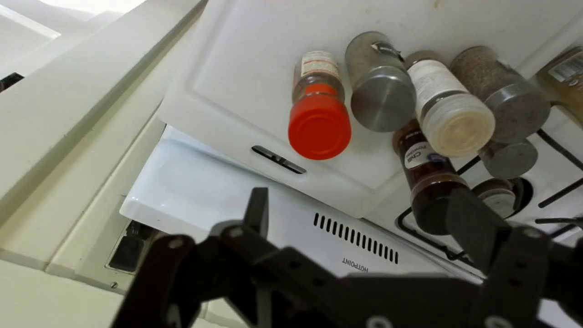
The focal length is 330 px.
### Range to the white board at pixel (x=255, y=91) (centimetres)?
33.3 cm

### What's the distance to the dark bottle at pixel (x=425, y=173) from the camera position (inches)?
11.4 in

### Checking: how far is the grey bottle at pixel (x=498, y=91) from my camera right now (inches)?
9.6 in

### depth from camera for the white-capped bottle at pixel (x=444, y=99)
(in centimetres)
23.5 cm

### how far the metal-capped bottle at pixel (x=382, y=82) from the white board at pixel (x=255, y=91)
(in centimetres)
14.8 cm

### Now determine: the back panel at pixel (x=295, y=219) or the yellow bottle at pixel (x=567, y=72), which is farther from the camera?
the back panel

